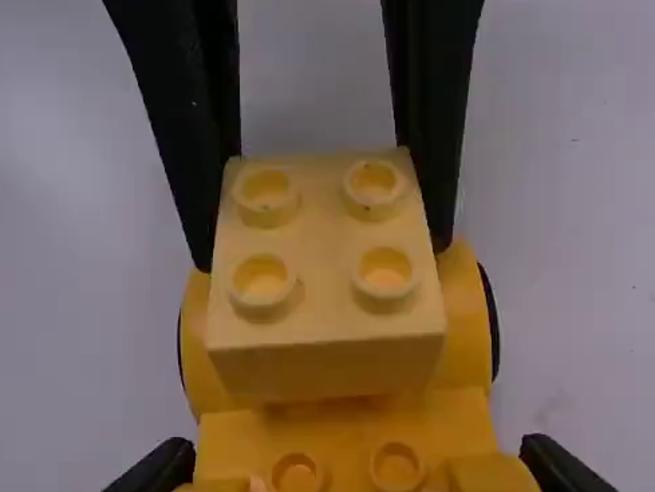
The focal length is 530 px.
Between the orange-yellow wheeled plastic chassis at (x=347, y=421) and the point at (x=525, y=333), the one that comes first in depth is the orange-yellow wheeled plastic chassis at (x=347, y=421).
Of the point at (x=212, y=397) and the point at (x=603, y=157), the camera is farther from the point at (x=603, y=157).
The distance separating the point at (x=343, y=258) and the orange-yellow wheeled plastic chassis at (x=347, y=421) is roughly 0.031 metres.
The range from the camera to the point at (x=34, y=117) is 0.211 metres.
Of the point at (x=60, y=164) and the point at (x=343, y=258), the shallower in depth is the point at (x=343, y=258).
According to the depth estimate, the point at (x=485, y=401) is 0.091 metres from the camera.
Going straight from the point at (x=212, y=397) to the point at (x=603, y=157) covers 0.137 metres.
